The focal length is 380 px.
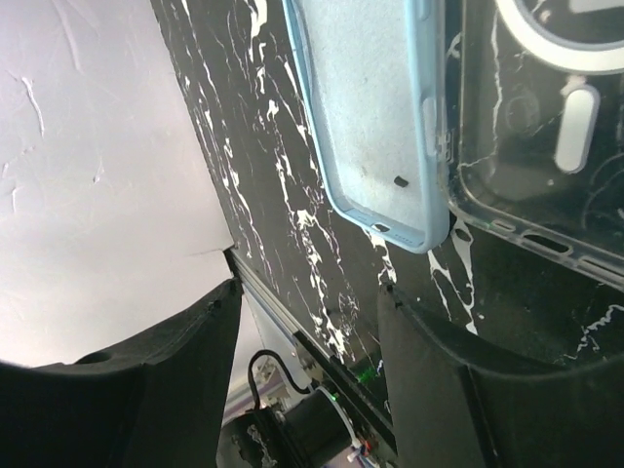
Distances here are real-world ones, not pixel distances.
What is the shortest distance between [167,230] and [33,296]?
17.9 centimetres

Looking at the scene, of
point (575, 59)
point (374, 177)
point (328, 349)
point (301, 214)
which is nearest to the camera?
point (575, 59)

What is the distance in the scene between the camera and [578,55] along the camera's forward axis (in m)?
0.09

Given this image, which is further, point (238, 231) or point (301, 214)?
point (238, 231)

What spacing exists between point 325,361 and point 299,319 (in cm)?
5.1

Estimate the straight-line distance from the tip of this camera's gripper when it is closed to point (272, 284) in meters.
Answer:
0.30

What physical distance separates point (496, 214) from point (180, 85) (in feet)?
1.27

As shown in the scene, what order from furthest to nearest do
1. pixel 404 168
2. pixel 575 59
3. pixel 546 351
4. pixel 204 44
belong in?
pixel 204 44 → pixel 404 168 → pixel 546 351 → pixel 575 59

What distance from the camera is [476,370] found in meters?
0.07

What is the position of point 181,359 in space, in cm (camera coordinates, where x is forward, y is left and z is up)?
(8.2, 2.8, -2.6)

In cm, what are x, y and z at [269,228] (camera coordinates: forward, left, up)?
(36.1, 4.0, 0.9)

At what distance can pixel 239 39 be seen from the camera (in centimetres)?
24.1

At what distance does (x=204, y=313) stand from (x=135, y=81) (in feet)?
1.40

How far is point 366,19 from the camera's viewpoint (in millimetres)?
140

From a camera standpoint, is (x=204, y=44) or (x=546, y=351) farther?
(x=204, y=44)

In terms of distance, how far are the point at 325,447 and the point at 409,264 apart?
257 mm

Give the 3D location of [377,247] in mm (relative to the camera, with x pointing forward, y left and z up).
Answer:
(206, -35, -5)

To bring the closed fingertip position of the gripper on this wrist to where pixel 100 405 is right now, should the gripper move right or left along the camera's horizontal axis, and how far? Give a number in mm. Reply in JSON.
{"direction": "left", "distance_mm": 27}

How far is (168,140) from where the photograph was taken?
480 millimetres

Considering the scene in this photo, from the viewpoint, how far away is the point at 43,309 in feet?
1.60

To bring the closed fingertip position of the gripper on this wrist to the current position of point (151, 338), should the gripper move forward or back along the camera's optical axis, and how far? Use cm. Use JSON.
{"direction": "back", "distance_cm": 6.0}

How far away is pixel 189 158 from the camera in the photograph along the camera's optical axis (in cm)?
50.2

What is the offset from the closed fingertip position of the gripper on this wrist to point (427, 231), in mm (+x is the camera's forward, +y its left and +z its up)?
(6, -48, 22)

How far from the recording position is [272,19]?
196 mm

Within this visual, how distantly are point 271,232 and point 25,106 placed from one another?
29.5 cm

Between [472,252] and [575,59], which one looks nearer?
[575,59]

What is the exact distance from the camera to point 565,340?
0.416 ft
